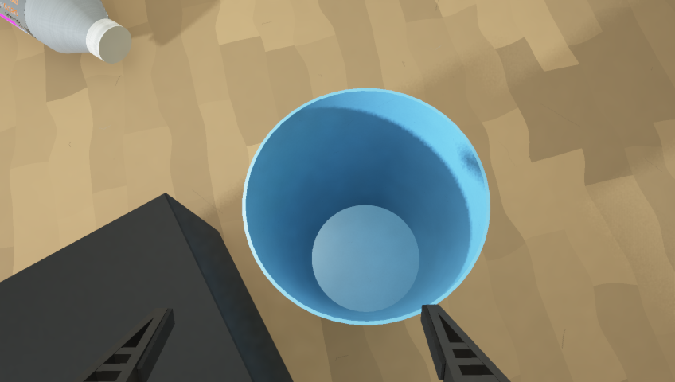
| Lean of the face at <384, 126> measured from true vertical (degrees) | 3 |
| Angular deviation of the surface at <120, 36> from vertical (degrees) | 0 |
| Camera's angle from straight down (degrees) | 18 |
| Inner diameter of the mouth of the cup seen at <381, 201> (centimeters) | 9.6 |
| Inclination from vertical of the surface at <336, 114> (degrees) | 2 |
